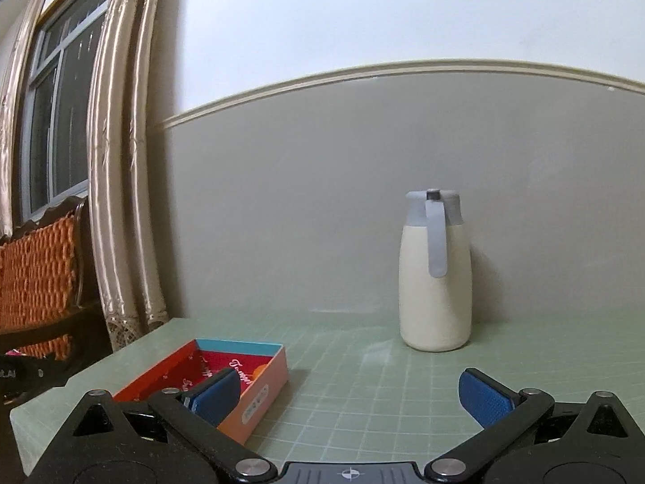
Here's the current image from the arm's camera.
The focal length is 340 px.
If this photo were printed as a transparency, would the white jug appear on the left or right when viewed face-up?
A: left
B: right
B
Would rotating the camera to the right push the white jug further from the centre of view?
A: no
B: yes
A
